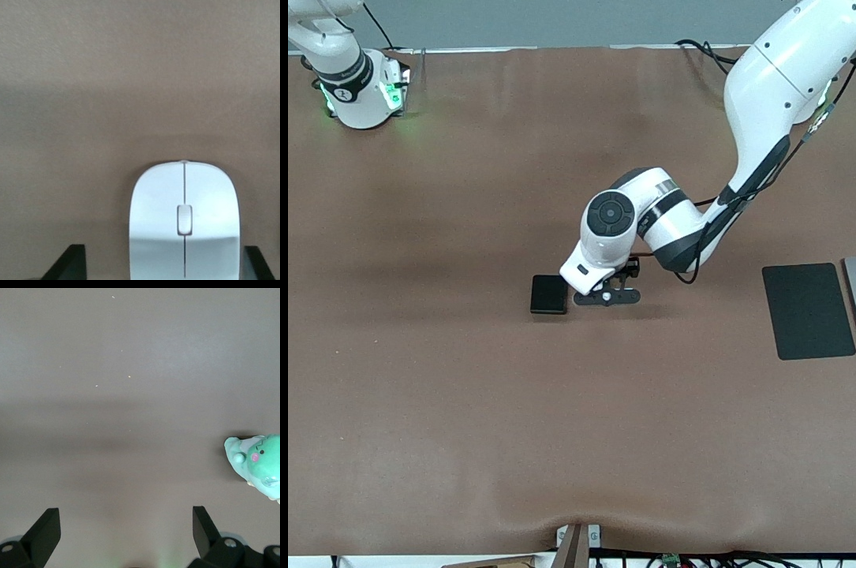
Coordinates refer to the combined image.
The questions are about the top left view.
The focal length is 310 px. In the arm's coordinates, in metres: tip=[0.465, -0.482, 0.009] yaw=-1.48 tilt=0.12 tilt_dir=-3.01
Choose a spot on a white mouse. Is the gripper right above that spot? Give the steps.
White mouse: pixel (182, 247)
Where the gripper would land: (163, 267)
Error right in the image ≈ 0.010 m
Error up in the image ≈ 0.016 m
Image right, in the arm's axes = (cos(yaw), sin(yaw)) = (cos(-1.48), sin(-1.48)) = (0.091, -0.996)
Image up, in the arm's axes = (-sin(yaw), cos(yaw)) = (0.996, 0.091)
Move = error right × image right + error up × image up = 0.010 × (0.091, -0.996) + 0.016 × (0.996, 0.091) = (0.017, -0.009) m
Target = tip + move = (0.465, -0.482) + (0.017, -0.009) = (0.482, -0.491) m
Length of the move = √(0.017² + (-0.009)²) = 0.019 m
Lined up (within 0.02 m)? 0.019 < 0.02, so yes
